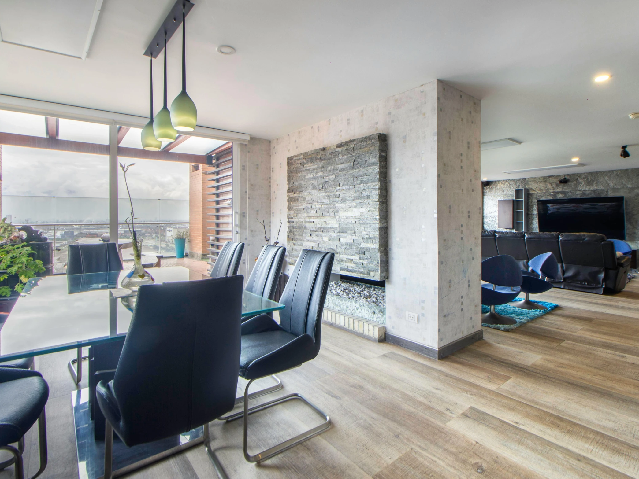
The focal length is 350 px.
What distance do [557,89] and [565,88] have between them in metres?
0.06

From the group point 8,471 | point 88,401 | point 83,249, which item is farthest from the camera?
point 83,249

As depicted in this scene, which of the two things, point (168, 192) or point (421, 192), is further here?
point (168, 192)

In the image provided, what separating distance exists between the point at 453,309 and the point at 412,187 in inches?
44.7

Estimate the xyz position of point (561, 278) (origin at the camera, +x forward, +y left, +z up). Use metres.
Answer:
(5.62, -3.96, -0.63)

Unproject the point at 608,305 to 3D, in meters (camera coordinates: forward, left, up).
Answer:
(4.66, -3.93, -0.90)

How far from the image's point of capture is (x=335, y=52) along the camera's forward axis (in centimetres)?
240

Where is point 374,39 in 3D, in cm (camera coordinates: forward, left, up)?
(223, -35, 129)

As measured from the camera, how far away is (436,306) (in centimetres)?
288

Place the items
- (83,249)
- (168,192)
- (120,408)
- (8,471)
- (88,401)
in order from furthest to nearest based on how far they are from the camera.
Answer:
(168,192)
(83,249)
(88,401)
(8,471)
(120,408)

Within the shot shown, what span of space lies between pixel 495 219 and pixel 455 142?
7569 millimetres

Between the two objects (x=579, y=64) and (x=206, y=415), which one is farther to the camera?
(x=579, y=64)

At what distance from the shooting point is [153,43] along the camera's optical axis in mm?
2243

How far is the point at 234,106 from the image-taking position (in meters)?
3.56

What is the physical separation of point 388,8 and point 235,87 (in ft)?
5.23

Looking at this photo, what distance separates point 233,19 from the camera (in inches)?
79.6

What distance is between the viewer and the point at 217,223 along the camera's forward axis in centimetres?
510

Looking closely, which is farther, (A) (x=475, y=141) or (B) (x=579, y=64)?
(A) (x=475, y=141)

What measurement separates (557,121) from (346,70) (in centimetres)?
293

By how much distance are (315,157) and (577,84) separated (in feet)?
8.30

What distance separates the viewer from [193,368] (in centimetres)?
124

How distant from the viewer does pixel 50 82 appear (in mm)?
2940

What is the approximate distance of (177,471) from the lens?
1.64 meters
